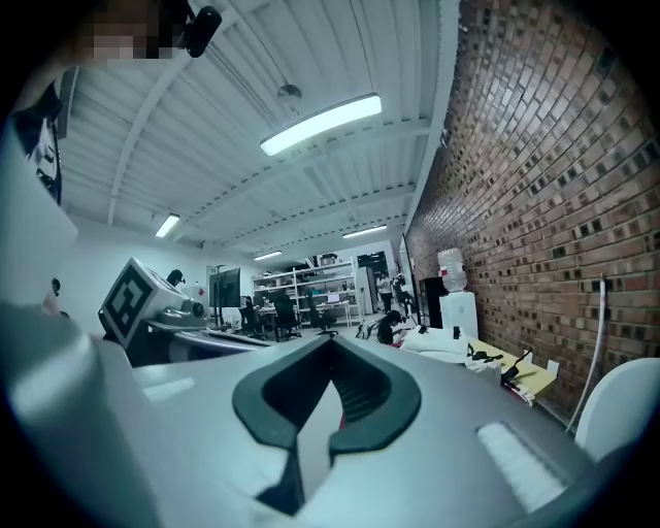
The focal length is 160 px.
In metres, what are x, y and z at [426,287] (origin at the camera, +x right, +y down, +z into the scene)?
(1.245, 0.369, 1.902)

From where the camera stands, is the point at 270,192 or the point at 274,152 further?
the point at 270,192

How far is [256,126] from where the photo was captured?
4.350 ft

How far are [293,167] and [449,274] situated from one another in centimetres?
224.5

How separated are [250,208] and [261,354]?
354.4 cm

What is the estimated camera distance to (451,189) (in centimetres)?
140.2

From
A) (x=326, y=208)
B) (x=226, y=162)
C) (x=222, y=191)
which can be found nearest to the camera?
(x=226, y=162)

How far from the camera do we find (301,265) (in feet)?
17.152

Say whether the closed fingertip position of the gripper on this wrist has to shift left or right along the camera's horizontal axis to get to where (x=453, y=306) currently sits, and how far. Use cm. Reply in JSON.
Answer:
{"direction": "right", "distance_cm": 113.1}

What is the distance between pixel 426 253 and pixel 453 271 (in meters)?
1.728

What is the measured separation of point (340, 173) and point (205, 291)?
4166 millimetres

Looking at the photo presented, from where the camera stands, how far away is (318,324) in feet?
11.041

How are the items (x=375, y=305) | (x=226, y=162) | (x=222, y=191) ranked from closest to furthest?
(x=226, y=162), (x=222, y=191), (x=375, y=305)

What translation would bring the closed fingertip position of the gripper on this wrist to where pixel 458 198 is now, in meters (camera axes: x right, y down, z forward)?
(1.312, -0.698, 1.207)

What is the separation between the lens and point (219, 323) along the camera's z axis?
2469mm

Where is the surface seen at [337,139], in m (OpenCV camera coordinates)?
(0.046, -1.534, 1.692)

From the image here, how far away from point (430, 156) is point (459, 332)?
2.127m

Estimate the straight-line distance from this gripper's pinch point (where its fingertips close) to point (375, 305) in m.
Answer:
5.608

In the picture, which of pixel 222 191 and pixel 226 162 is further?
pixel 222 191

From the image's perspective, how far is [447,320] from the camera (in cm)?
130.7

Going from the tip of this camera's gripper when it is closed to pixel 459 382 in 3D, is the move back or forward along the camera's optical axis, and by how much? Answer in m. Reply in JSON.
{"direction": "back", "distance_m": 0.062}

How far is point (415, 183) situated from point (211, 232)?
5.054 meters

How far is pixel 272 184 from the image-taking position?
238.7 cm

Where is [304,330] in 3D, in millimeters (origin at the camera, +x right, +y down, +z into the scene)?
(-850, 2047, 4227)

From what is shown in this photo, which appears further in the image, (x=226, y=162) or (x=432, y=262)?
(x=432, y=262)

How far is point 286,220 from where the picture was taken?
3.658m

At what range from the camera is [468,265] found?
1377mm
